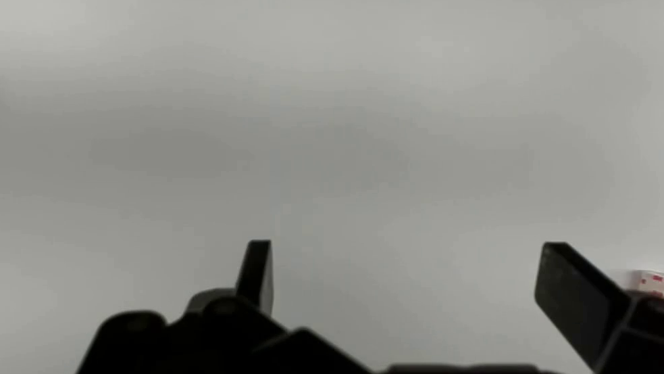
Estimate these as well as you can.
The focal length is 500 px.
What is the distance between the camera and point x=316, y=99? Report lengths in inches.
It's roughly 17.3 in from the lens.

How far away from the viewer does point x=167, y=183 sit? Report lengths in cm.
44.4 cm, roughly.

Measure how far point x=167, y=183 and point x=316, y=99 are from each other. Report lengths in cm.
Estimated: 15.4 cm.

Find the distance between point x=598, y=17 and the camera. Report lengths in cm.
43.9 cm from the camera.

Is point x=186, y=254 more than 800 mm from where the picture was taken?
no

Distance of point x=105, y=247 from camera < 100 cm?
yes

